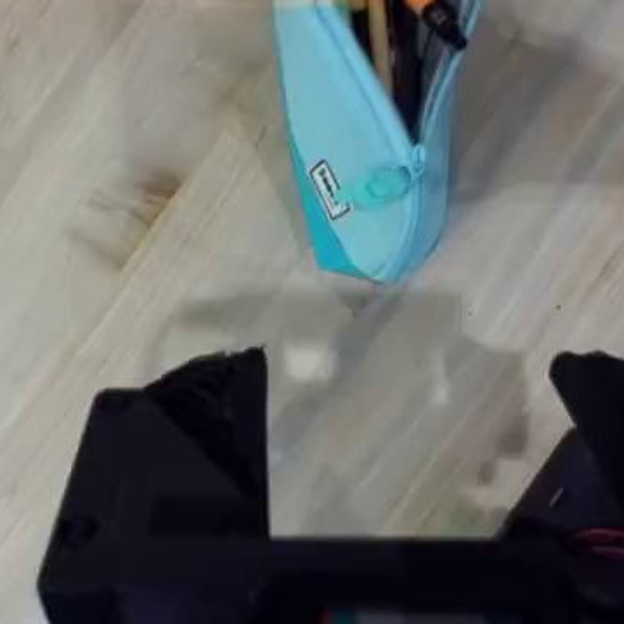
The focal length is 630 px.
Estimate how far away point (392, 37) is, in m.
0.367
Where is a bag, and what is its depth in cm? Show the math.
Location: (370, 167)
Endpoints: (343, 272), (366, 53)
Span in pixels = √((366 - 343)² + (272 - 53)²) = 220 px
Actual span ≈ 12.4 cm
Depth = focal length · actual span / span in pixels = 630 · 12.4 / 220 = 35.5 cm
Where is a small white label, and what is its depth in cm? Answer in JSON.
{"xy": [325, 181], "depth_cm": 35.7}
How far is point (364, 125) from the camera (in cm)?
32.2
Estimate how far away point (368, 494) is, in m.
0.395
